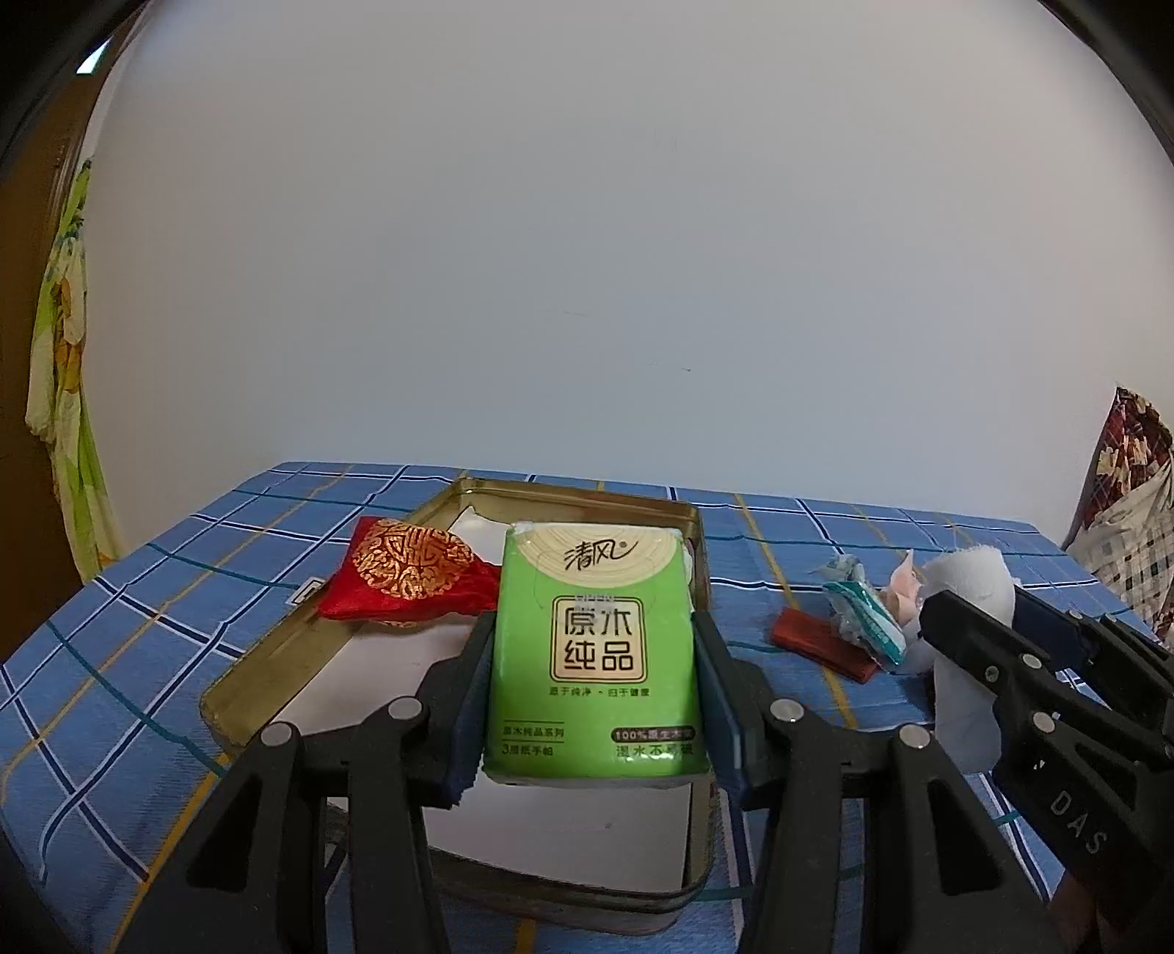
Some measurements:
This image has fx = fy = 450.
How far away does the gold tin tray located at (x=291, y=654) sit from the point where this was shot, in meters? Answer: Estimated at 0.187 meters.
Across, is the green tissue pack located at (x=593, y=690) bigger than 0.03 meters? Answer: yes
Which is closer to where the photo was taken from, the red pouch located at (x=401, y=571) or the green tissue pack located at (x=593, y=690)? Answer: The closer one is the green tissue pack.
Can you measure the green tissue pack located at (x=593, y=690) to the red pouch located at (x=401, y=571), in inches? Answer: ~6.0 inches
